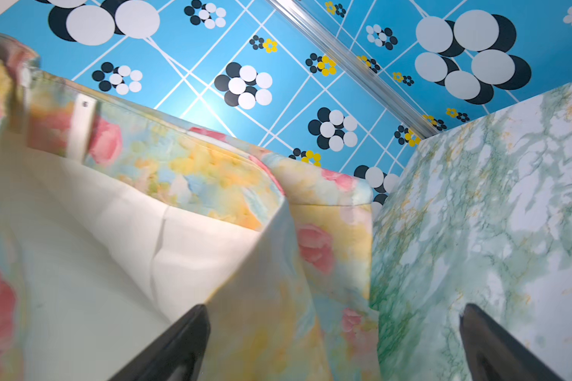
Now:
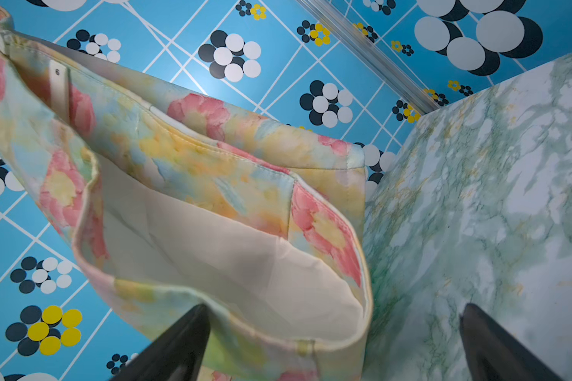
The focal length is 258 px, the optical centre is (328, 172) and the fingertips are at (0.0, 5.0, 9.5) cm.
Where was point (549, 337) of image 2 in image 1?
[557, 340]
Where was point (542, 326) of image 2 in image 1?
[549, 331]
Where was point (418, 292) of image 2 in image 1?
[432, 307]
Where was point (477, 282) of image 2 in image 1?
[488, 294]
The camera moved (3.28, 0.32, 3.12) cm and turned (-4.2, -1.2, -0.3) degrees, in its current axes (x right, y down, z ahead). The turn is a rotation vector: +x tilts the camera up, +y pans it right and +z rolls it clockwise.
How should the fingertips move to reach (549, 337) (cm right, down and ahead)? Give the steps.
Match in image 1: (557, 340)
Lens distortion: small
Corrected for the turn = (557, 340) rotated by (4.2, 1.2, 0.3) degrees = (556, 318)
Parallax in y = 318 - 337 = -19 px
Pixels from centre = 318 - 172 = 146 px
Depth = (focal length · move down - pixels from centre · move ahead) / parallax = (258 · 0.32 - 146 · 3.12) / (-19) = (82.56 - 455.52) / (-19) = -372.96 / (-19) = 19.6 cm
Right of the camera ≈ 16.8 cm
Down from the camera ≈ 11.8 cm
From the fingertips = (right, down, depth) - fingertips = (16.8, 11.8, 19.6) - (0.0, 5.0, 9.5) = (16.8, 6.8, 10.1) cm
Between the fingers? no
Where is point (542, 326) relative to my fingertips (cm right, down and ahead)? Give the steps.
Match in image 1: (549, 331)
Lens distortion: small, but non-square pixels can throw off triangulation
Depth ≈ 19.5 cm
Right of the camera ≈ 16.1 cm
Down from the camera ≈ 11.0 cm
From the fingertips = (right, down, depth) - fingertips = (16.1, 11.0, 19.5) - (0.0, 5.0, 9.5) = (16.1, 6.0, 10.0) cm
Between the fingers? no
